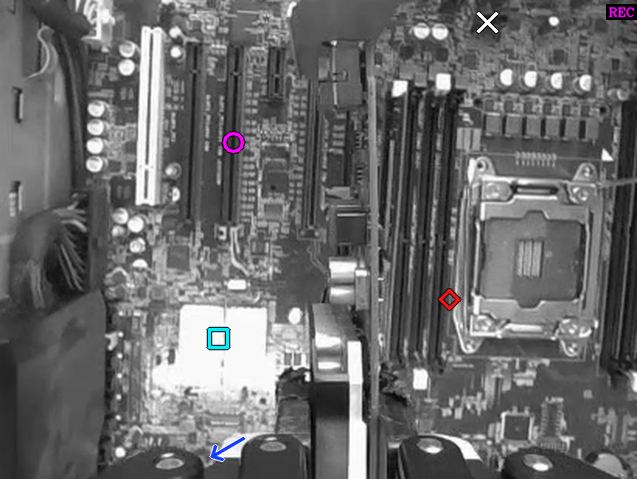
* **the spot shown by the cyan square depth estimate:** 31.5 cm
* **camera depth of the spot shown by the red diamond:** 32.4 cm
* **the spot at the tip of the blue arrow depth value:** 32.9 cm
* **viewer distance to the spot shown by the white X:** 30.1 cm
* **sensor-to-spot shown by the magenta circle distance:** 30.4 cm
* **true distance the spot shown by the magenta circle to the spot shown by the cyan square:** 10.0 cm
